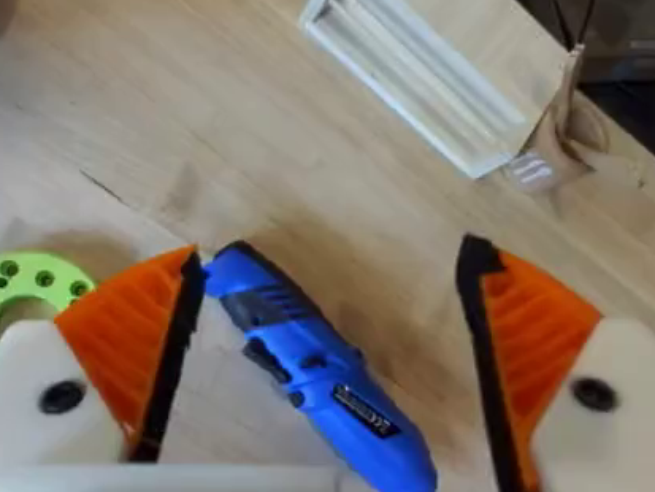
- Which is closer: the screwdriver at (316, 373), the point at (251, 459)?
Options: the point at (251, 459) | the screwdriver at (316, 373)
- the screwdriver at (316, 373)
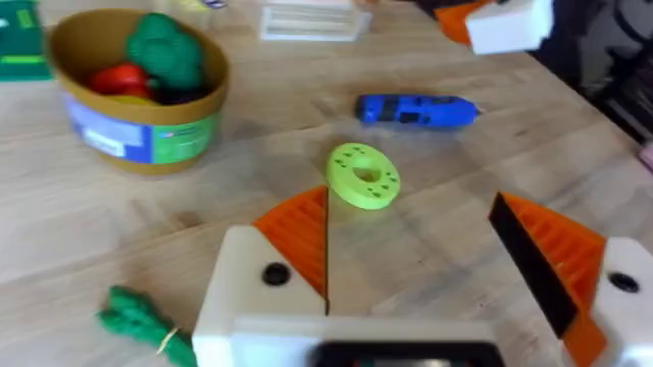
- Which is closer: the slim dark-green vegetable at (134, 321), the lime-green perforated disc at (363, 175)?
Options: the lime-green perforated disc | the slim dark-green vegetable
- the slim dark-green vegetable
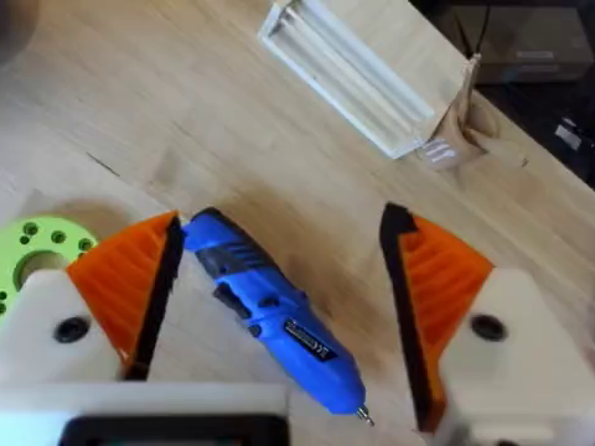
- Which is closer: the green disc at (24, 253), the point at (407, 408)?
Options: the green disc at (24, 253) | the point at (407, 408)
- the green disc at (24, 253)
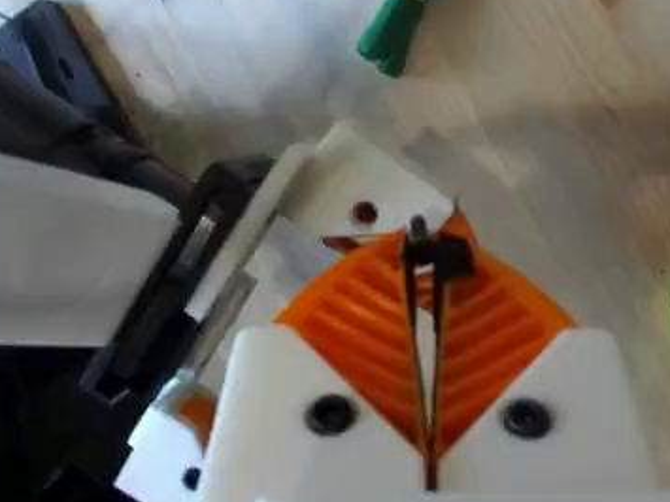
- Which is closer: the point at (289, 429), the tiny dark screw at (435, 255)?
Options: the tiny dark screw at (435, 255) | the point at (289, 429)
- the point at (289, 429)
